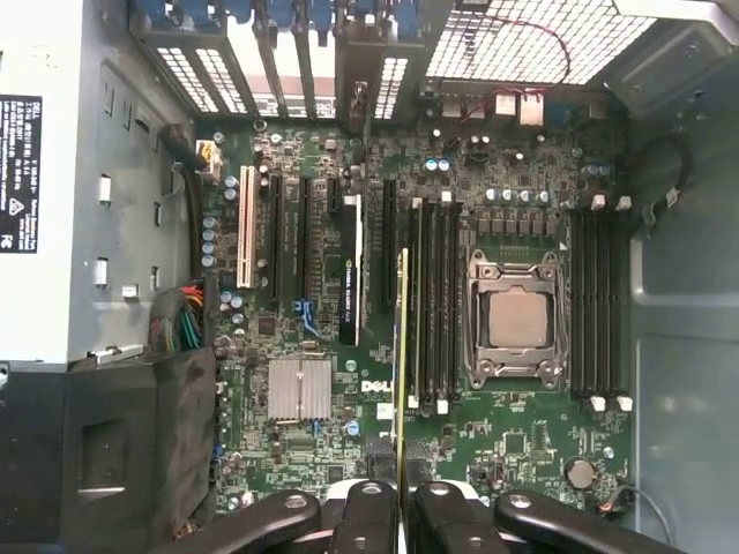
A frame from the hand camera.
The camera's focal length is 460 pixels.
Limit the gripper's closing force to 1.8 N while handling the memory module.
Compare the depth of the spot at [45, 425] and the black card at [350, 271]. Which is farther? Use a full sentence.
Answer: Between the black card at [350, 271] and the spot at [45, 425], the one that lies farther from the camera is the black card at [350, 271].
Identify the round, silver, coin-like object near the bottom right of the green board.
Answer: It is a coin cell battery.
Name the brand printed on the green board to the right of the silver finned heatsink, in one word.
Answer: Dell
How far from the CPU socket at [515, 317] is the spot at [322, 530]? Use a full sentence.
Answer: The distance of the spot at [322, 530] from the CPU socket at [515, 317] is about 26.5 centimeters.
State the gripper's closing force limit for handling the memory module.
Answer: The closing force limit is 1.8 N.
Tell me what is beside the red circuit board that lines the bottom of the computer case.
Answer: The main circuit board in the case is green, not red, and the case's grey metal wall is beside it on the right.
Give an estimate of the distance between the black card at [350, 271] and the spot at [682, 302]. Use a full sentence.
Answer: The segment joining the black card at [350, 271] and the spot at [682, 302] has a length of 22.2 centimeters.
